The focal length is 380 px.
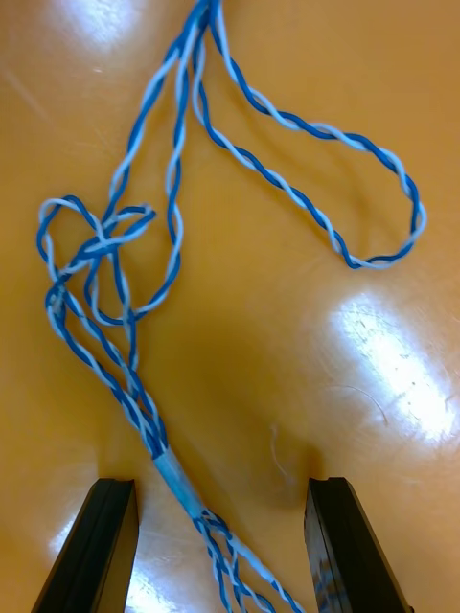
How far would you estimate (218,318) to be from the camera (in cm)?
9.2

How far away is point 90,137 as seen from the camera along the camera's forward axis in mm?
80

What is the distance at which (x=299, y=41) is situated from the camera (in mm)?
79

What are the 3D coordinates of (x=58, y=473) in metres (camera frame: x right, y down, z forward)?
(-0.043, 0.044, 0.099)

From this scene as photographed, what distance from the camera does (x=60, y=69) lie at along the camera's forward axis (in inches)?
3.03

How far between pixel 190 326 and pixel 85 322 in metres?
0.024

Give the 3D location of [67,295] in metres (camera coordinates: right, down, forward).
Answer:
(-0.035, -0.002, 0.085)

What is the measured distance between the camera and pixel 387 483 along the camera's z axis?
0.108m

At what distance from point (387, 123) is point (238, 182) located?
36 millimetres

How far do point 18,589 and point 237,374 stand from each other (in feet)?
0.291

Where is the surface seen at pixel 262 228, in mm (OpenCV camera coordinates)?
(9, -18, 88)

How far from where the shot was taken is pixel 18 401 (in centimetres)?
9.3

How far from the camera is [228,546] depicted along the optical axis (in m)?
0.108

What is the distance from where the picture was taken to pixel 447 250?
0.092 m

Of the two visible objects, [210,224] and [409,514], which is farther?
[409,514]

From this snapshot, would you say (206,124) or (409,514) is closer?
(206,124)

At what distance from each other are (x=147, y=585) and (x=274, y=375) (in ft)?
0.244

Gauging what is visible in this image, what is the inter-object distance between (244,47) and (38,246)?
6.1 cm

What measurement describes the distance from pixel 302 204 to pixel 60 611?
91 millimetres

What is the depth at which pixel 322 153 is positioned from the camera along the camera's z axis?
8.4 centimetres

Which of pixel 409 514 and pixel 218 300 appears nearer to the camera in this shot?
pixel 218 300
